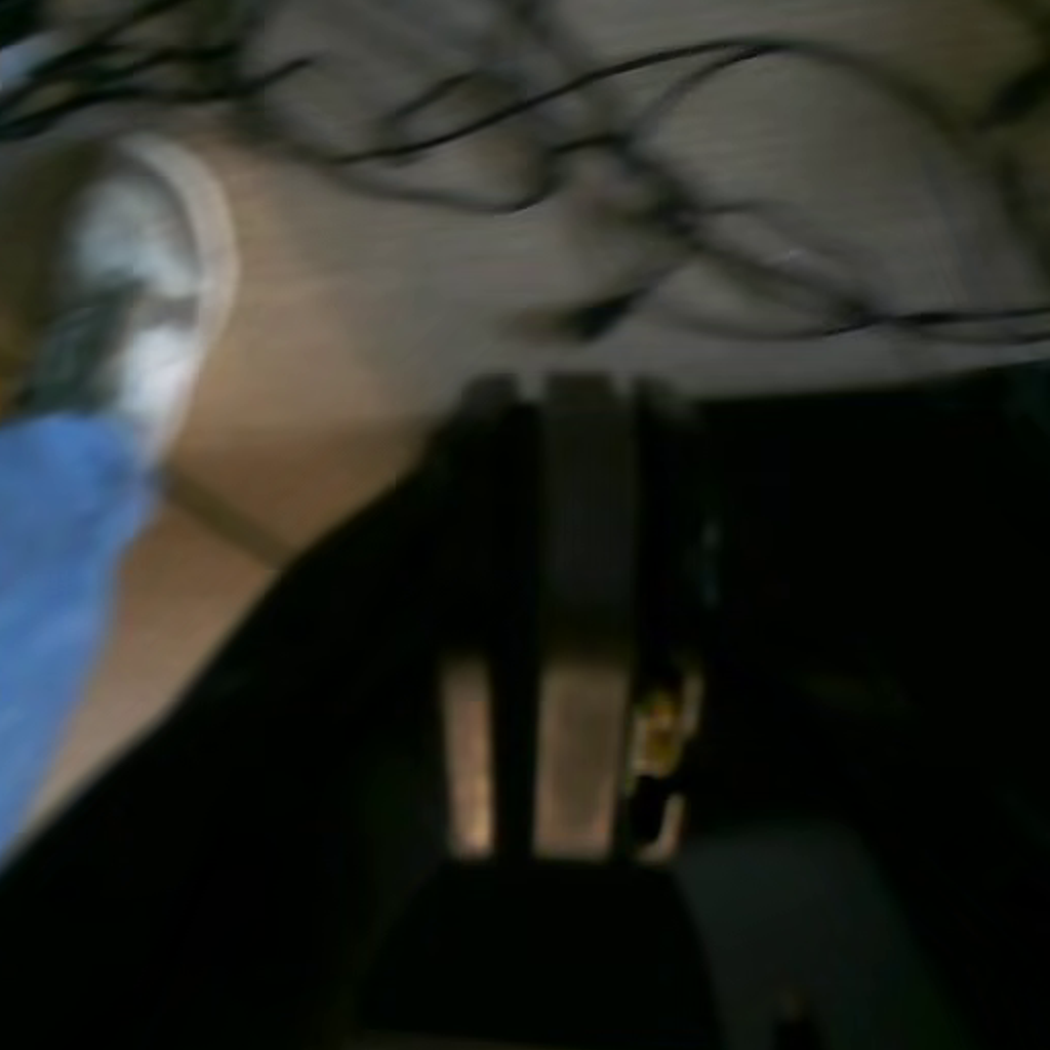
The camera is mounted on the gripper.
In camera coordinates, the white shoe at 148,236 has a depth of 74.7cm.
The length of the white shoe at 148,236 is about 18.8cm.
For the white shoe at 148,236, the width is 11.9cm.
